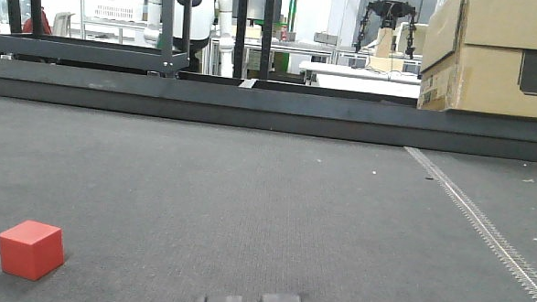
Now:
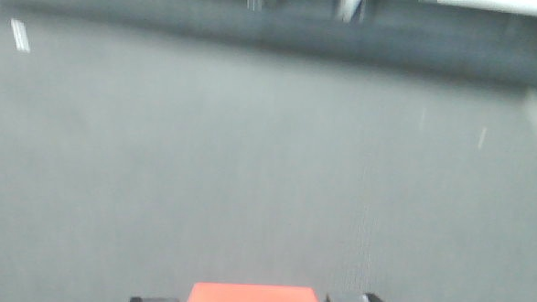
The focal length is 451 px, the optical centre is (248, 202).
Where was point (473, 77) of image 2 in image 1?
[358, 131]
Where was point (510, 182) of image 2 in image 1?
[405, 203]
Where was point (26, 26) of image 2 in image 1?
out of view
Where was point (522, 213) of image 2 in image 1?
[420, 224]
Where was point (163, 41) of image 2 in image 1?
[59, 110]
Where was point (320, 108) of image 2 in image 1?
[223, 157]
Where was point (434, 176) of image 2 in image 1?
[337, 201]
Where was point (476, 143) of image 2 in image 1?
[369, 177]
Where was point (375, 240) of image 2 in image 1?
[288, 250]
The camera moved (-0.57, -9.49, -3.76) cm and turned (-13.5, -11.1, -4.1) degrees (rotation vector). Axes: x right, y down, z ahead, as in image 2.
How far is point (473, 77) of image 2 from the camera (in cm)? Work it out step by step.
Match in image 1: (358, 131)
Lens distortion: small
Without the rotation = (358, 131) rotated by (13.5, 11.1, 4.1) degrees = (478, 18)
Shift in y = 18 - 77 = -59 px
Pixels from centre = 18 - 202 = -184 px
Depth = (focal length × move down - pixels from centre × move ahead) / shift = (451 × (-9.49) - (-184) × (-3.76)) / (-59) = (-4279.99 - 691.84) / (-59) = -4971.83 / (-59) = 84.3 cm
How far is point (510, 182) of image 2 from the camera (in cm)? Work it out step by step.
Match in image 1: (405, 203)
Lens distortion: small
Without the rotation = (405, 203) rotated by (13.5, 11.1, 4.1) degrees = (521, 106)
Shift in y = 106 - 182 = -76 px
Pixels from centre = 106 - 202 = -96 px
Depth = (focal length × move down - pixels from centre × move ahead) / shift = (451 × (-9.49) - (-96) × (-3.76)) / (-76) = (-4279.99 - 360.96) / (-76) = -4640.95 / (-76) = 61.1 cm
